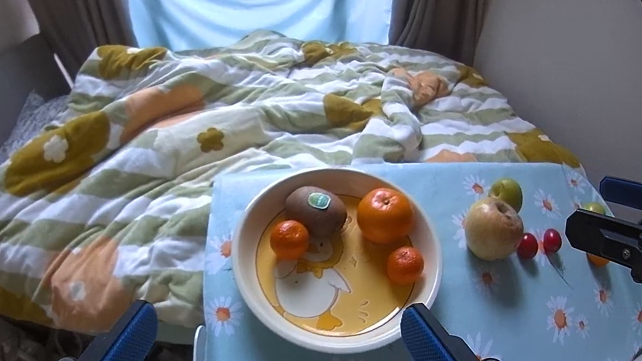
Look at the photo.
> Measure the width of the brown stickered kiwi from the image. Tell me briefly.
Around 42 millimeters, I'd say.
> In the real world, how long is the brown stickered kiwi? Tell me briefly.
Roughly 61 millimeters at its longest.
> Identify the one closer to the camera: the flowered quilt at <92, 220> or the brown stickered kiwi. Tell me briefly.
The brown stickered kiwi, I think.
